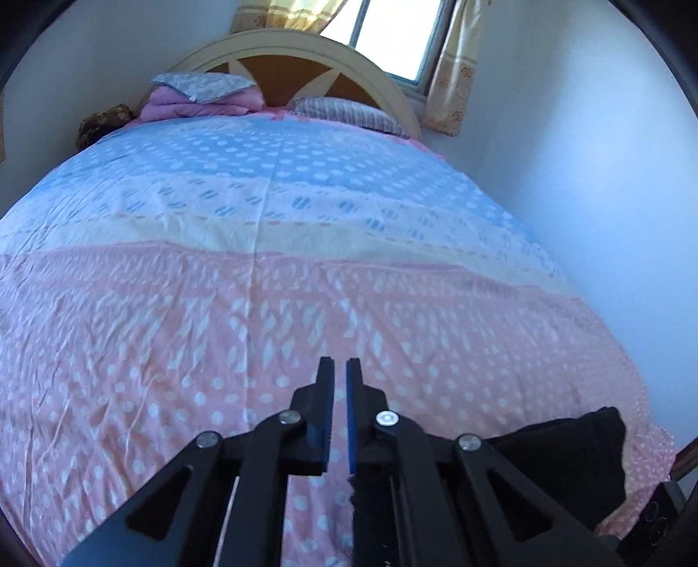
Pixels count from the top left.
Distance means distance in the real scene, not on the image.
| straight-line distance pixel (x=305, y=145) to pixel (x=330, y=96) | 0.943 m |
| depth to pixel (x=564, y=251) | 1.127 m |
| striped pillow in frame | Yes |
